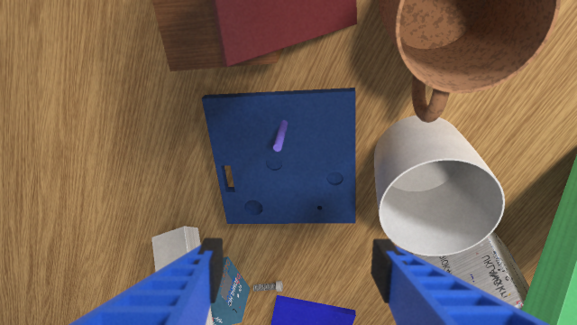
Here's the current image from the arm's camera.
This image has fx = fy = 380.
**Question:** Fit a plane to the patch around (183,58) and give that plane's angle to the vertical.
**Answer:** ~90°.

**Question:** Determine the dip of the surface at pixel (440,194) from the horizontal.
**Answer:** ~86°.

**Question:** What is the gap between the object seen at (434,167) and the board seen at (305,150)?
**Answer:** ~0.7 inches.

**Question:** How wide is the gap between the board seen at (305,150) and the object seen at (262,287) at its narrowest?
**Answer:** ~3.4 inches.

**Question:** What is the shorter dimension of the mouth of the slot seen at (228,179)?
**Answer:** ~0.4 inches.

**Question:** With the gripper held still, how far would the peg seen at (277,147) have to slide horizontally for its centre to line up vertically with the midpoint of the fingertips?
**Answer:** ~1.3 inches.

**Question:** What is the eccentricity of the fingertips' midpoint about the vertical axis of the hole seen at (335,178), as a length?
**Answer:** ~2.9 inches.

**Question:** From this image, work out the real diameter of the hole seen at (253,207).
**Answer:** ~0.7 inches.

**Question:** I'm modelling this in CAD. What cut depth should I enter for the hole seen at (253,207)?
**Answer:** ~0.2 inches.

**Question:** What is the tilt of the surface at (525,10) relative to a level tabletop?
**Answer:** ~90°.

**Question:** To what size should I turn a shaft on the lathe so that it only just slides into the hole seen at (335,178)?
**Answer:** ~0.6 inches.

